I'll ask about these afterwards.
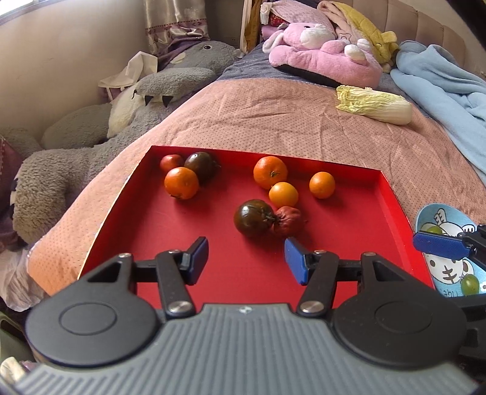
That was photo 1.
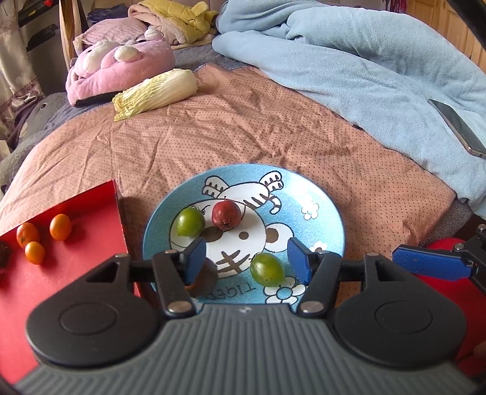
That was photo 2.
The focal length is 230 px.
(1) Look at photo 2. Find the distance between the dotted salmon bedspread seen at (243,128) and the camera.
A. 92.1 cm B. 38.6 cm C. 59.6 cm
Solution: B.
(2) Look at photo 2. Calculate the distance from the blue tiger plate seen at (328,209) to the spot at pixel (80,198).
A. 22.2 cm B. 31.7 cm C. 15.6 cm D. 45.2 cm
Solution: B.
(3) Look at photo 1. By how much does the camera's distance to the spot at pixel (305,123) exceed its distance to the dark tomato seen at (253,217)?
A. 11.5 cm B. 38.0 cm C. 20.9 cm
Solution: C.
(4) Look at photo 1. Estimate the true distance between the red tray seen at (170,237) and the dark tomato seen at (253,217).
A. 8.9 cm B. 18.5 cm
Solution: A.
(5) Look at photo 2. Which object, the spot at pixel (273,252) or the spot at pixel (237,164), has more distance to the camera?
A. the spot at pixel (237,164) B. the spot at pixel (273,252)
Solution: A.
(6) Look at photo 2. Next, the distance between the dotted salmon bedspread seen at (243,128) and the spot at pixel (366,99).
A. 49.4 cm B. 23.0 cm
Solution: B.
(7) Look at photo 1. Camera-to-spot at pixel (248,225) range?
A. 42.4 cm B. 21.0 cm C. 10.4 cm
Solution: B.
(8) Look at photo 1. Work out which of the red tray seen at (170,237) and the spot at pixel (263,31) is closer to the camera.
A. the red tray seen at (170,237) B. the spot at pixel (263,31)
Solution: A.
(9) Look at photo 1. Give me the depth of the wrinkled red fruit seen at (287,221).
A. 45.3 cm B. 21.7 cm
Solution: B.
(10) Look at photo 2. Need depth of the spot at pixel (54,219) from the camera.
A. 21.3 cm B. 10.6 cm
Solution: A.
